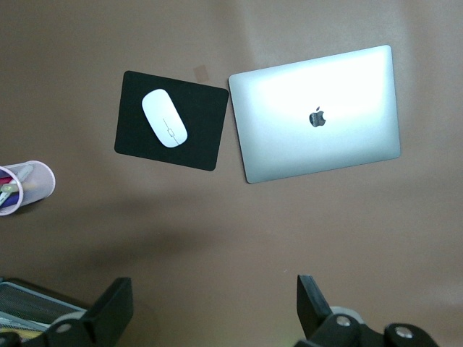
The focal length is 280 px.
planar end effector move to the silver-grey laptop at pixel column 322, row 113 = 177 mm right; 148 mm up
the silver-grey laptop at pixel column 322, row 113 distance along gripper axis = 379 mm
